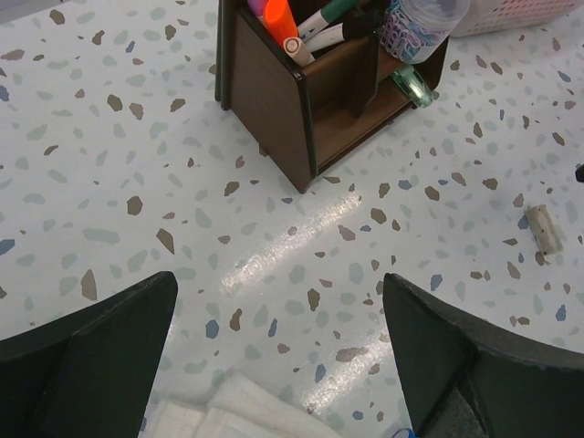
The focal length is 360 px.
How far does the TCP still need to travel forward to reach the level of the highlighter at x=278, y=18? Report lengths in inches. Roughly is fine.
Only counting the approach direction, the highlighter at x=278, y=18 is forward of the fingertip plane by 7 inches.

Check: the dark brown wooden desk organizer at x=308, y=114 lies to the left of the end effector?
no

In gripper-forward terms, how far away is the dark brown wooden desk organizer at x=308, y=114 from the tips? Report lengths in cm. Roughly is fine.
Measured along the approach axis, the fingertips are short of the dark brown wooden desk organizer at x=308, y=114 by 15 centimeters.

